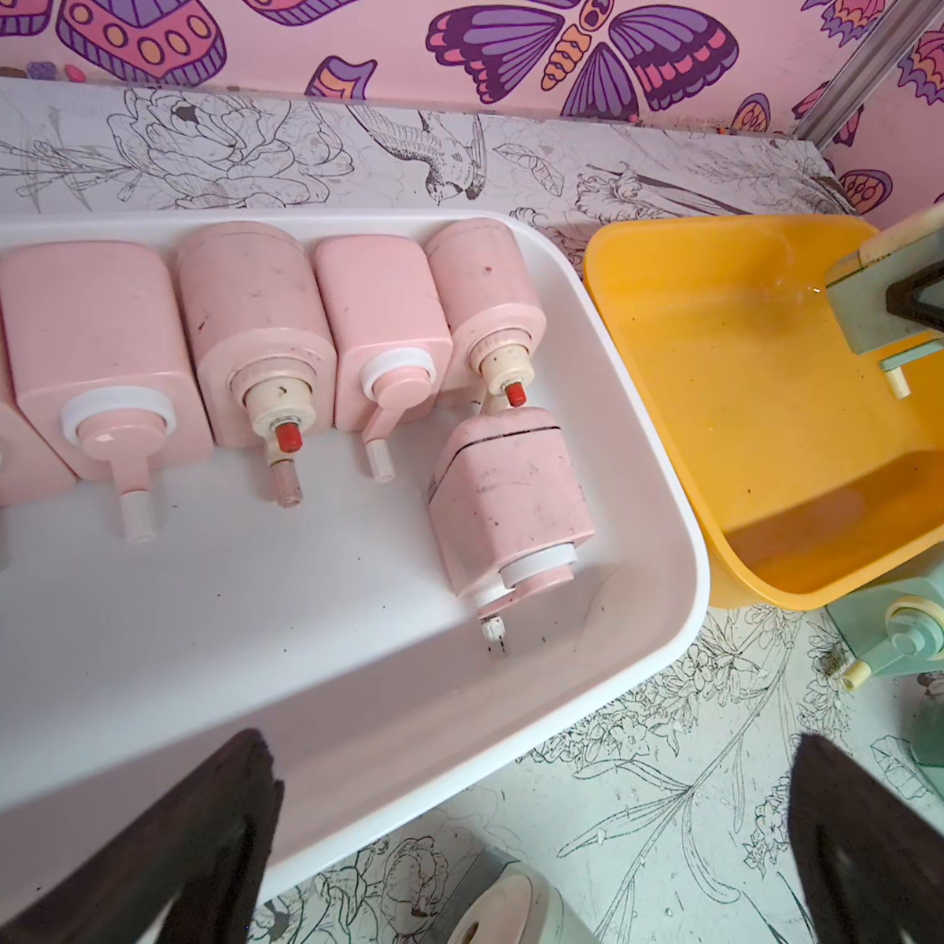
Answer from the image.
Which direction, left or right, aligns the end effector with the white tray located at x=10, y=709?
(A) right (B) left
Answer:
(B) left
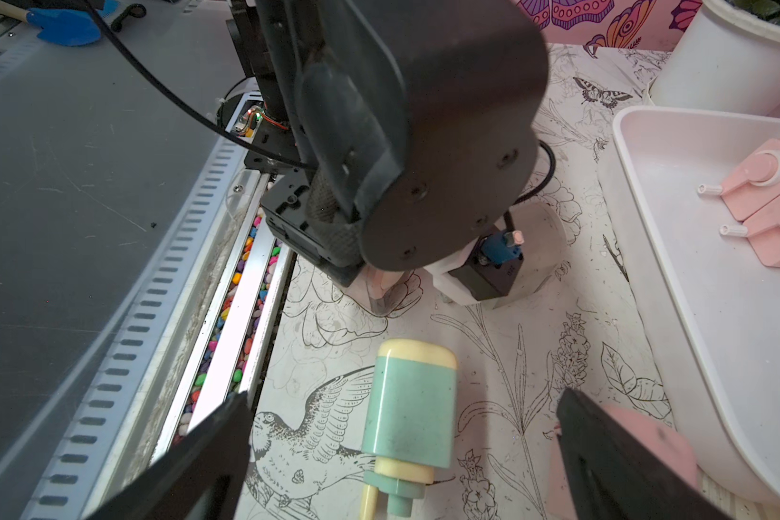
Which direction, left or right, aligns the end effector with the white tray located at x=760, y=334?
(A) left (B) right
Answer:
(B) right
